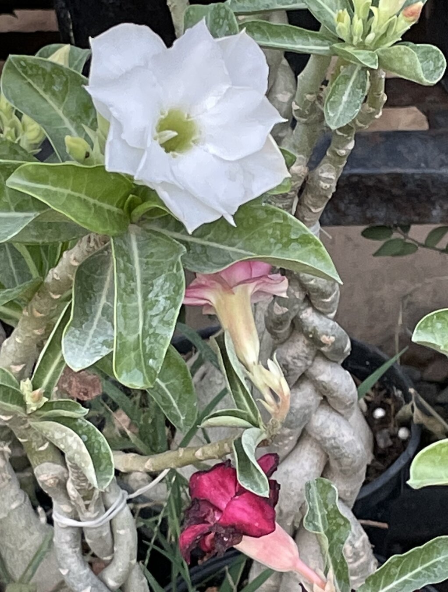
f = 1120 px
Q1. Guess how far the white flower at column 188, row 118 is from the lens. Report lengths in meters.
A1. 0.422 m.

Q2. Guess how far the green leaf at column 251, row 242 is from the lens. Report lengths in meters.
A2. 0.444 m.

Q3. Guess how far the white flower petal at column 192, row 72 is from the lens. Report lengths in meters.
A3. 0.410 m.

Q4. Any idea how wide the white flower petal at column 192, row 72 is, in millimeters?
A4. 28 mm.

